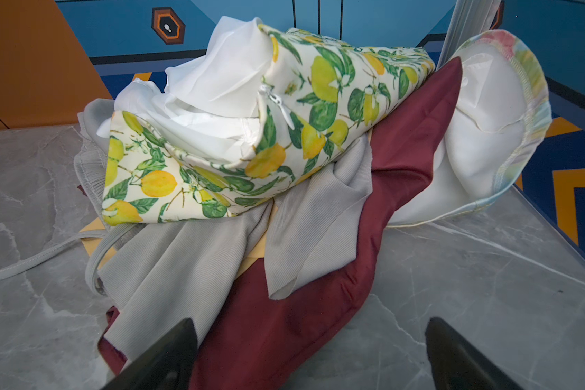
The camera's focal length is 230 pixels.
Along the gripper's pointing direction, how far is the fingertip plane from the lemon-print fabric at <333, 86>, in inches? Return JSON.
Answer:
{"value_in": 3.6}
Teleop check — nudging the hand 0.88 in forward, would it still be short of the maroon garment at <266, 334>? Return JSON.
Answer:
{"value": true}
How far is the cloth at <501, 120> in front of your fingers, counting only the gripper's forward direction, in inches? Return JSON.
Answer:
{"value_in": 7.3}
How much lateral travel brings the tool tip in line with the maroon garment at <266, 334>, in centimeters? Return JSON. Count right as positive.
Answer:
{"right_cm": -2.8}
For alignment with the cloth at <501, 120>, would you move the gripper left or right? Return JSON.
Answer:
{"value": "right"}
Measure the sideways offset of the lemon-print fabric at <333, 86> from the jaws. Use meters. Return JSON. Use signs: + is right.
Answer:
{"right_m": 0.016}
